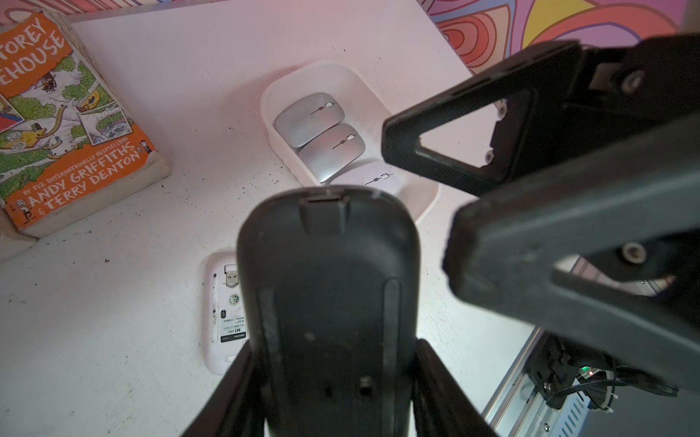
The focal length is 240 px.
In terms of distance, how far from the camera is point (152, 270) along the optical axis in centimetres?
26.5

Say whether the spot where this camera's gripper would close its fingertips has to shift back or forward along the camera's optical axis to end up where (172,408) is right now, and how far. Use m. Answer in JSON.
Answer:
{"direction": "forward", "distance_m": 0.143}

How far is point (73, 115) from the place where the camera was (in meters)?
0.260

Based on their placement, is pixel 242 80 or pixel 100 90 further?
pixel 242 80

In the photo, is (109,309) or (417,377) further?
(109,309)

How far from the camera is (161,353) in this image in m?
0.248

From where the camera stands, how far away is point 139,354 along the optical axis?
242 millimetres

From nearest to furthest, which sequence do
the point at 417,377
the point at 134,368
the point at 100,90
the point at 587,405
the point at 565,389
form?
1. the point at 417,377
2. the point at 134,368
3. the point at 100,90
4. the point at 565,389
5. the point at 587,405

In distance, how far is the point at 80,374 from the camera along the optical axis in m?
0.226

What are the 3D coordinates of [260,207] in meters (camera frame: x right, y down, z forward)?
(-0.025, -0.002, 0.068)

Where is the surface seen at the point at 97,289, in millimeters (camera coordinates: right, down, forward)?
(-256, 71, 247)

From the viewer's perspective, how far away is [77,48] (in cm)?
27.2

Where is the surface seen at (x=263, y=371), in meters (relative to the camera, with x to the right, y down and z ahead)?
(-0.027, 0.046, 0.076)

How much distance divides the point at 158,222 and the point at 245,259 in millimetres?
285

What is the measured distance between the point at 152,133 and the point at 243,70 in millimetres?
156

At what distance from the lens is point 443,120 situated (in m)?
0.106

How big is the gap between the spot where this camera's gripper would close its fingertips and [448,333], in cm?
31.2

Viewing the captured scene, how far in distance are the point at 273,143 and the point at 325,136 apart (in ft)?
0.277

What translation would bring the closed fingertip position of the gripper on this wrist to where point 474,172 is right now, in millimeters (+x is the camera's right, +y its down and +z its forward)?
(61, -70, 25)

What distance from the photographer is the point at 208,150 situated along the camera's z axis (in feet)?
1.059

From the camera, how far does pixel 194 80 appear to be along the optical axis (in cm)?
34.7

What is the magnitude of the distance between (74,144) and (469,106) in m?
0.371

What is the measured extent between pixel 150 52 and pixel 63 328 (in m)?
0.331

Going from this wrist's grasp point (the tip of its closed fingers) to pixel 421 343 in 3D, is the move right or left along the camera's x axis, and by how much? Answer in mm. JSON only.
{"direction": "right", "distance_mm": 25}

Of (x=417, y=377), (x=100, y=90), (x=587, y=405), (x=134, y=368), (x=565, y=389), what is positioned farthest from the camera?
(x=587, y=405)

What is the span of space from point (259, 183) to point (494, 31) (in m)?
0.610

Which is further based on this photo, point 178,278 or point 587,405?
point 587,405
